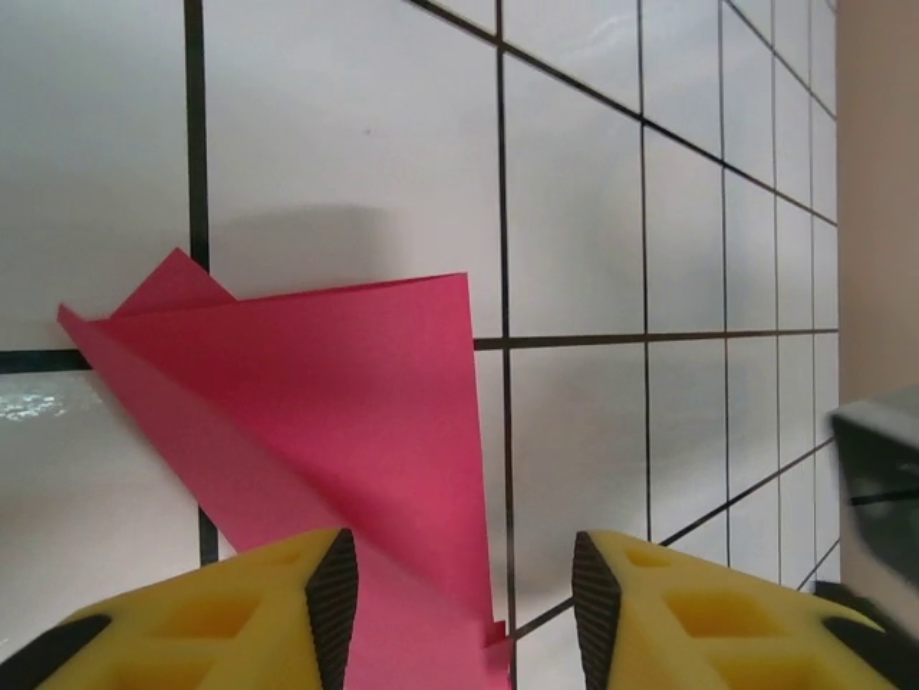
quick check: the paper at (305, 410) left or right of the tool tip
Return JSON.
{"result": "left"}

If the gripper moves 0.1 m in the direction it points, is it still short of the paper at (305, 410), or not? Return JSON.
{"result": false}

